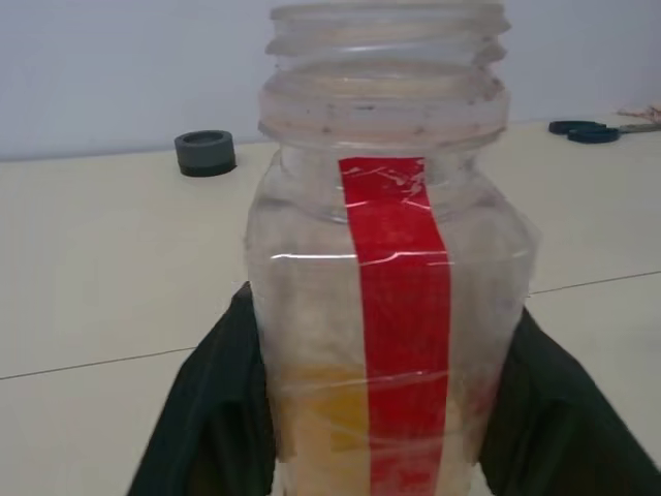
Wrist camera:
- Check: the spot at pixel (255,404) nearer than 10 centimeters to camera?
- yes
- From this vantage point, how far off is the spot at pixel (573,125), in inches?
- 21.8 inches
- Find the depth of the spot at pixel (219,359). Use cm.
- 6.4 centimeters
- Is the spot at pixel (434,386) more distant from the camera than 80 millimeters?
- no
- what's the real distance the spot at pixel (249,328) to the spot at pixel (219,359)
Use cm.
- 0.8 centimeters
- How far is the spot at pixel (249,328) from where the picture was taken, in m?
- 0.070 meters
